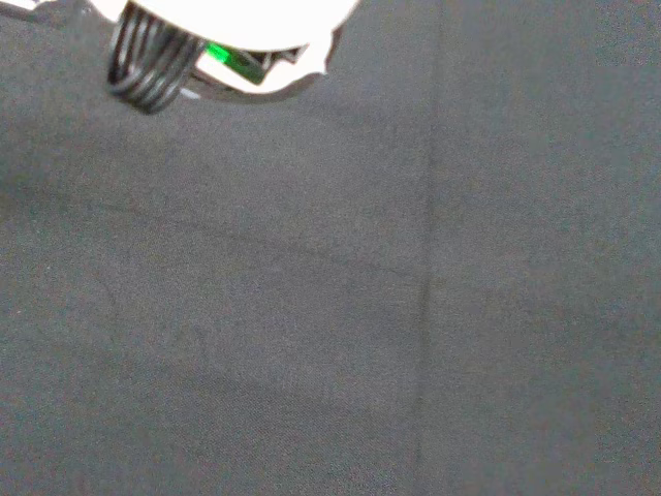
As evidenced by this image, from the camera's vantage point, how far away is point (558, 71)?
37.2 centimetres

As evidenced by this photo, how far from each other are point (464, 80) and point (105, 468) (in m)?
0.260

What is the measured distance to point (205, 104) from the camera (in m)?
0.291

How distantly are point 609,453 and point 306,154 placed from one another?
18.2cm

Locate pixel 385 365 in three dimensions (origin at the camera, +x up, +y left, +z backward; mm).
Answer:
(-47, -21, -253)

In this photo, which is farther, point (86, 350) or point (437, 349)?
point (437, 349)

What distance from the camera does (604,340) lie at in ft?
0.944

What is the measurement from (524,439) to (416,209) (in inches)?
4.33

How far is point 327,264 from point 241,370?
0.060 meters

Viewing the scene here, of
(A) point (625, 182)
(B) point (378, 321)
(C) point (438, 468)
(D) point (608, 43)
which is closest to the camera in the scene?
(C) point (438, 468)

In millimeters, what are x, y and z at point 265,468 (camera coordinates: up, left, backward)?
(-77, 24, -222)

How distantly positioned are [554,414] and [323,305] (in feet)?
0.346

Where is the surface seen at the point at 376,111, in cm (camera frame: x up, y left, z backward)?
(7.0, -2.2, -31.8)

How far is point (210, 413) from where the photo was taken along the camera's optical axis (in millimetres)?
226

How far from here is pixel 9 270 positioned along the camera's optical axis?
0.231m

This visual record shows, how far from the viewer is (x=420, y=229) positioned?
290 millimetres

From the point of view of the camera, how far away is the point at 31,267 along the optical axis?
234mm

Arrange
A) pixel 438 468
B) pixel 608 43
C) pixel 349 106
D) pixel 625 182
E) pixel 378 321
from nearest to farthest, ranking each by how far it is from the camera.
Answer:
pixel 438 468
pixel 378 321
pixel 349 106
pixel 625 182
pixel 608 43

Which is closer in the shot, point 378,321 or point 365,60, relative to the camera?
point 378,321

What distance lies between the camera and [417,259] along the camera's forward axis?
28.2 cm

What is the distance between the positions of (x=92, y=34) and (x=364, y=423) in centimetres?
21.2

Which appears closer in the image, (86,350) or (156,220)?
(86,350)

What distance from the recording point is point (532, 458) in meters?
0.251
